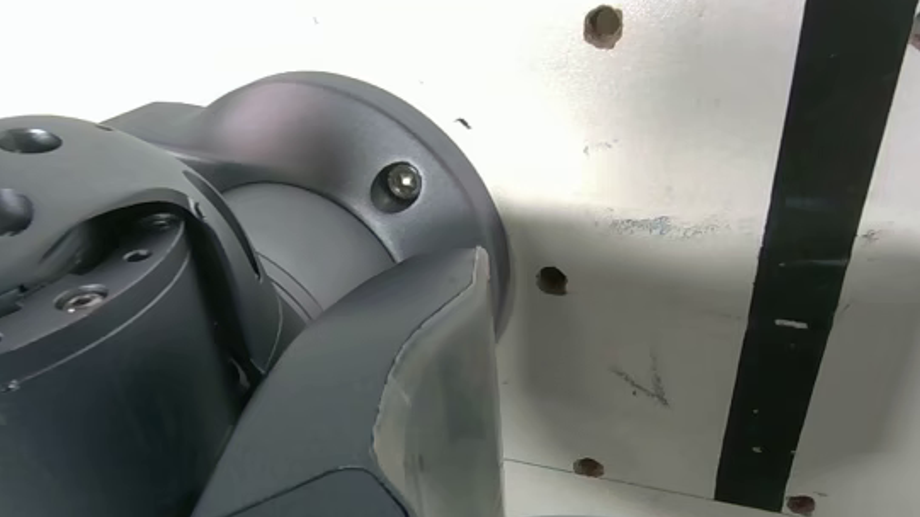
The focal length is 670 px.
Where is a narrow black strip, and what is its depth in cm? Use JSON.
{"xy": [857, 11], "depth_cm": 13.0}
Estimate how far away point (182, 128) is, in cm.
17.5
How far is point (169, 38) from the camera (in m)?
0.179
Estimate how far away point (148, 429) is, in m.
0.095
